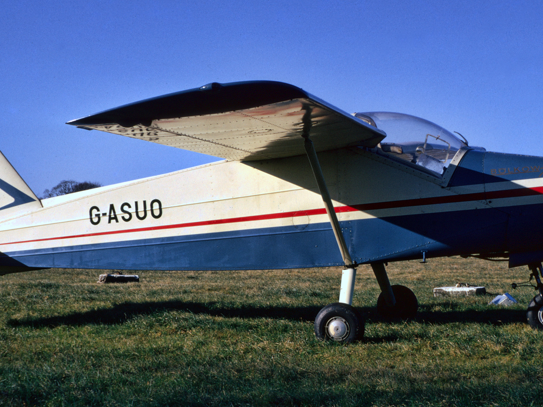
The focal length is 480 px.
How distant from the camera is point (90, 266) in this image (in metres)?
7.50

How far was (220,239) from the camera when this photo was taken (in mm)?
6857

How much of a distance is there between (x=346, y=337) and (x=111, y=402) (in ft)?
10.1

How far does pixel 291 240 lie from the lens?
21.5ft

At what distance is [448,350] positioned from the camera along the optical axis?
4931mm

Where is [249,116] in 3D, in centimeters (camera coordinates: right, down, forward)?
(-22, -90, 500)

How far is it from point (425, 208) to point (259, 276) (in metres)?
9.09

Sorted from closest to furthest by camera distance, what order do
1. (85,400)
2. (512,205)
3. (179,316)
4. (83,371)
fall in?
(85,400) → (83,371) → (512,205) → (179,316)

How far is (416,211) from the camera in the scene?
6070 mm

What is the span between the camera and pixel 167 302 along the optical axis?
8.56 m

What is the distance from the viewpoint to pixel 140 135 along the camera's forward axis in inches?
221

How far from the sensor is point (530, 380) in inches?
149

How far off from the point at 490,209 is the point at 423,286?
20.0 ft

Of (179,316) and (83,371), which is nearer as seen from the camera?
(83,371)

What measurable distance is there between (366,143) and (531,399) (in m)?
3.71

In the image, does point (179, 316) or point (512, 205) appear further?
point (179, 316)

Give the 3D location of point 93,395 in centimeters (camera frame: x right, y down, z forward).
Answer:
(-122, 132, 329)

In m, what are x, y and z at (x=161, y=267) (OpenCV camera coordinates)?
(-1.64, 0.96, 7.21)

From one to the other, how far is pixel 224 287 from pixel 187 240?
4301 mm

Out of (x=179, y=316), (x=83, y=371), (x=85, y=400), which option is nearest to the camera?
(x=85, y=400)

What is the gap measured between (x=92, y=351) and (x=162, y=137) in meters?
2.53

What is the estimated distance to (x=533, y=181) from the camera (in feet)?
19.1

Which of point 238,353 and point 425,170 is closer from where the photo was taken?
point 238,353
